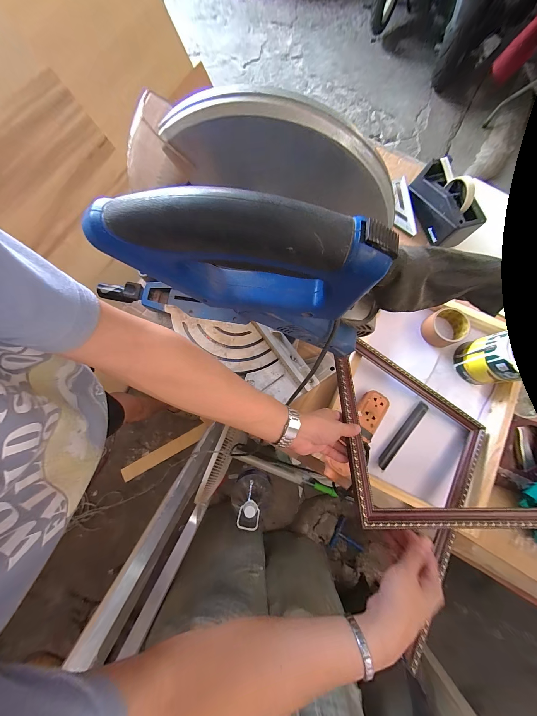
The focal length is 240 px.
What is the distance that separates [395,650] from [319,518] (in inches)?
38.26

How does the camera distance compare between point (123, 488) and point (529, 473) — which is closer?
point (529, 473)

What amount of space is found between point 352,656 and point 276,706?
0.090 metres

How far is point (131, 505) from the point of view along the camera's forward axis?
1.239 m

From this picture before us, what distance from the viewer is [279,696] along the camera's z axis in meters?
0.240

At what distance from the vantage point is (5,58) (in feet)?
2.463

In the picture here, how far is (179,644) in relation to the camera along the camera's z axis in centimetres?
26.5

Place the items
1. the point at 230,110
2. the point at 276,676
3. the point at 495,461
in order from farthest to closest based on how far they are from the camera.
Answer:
the point at 495,461 > the point at 276,676 > the point at 230,110

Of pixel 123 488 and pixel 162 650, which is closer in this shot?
pixel 162 650

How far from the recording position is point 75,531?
3.732 feet

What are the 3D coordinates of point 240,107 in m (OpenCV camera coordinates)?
(-0.019, -0.170, 0.163)

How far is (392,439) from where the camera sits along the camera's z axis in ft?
1.783

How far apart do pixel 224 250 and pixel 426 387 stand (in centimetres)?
55.1

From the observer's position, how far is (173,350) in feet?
0.908

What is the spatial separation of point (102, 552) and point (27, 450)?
132.2 centimetres

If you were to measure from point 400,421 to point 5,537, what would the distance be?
0.639 metres

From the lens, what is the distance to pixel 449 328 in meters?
0.597

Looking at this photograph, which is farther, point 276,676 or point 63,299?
point 276,676

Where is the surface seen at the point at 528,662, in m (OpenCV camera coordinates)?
(1.161, 1.358, 1.077)

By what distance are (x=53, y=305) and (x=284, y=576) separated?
1.222 m

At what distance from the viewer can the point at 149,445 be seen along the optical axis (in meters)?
1.241

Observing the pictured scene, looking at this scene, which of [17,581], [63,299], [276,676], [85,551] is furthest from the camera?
[85,551]

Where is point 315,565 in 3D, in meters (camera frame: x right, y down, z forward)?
(0.201, 0.880, 1.021)
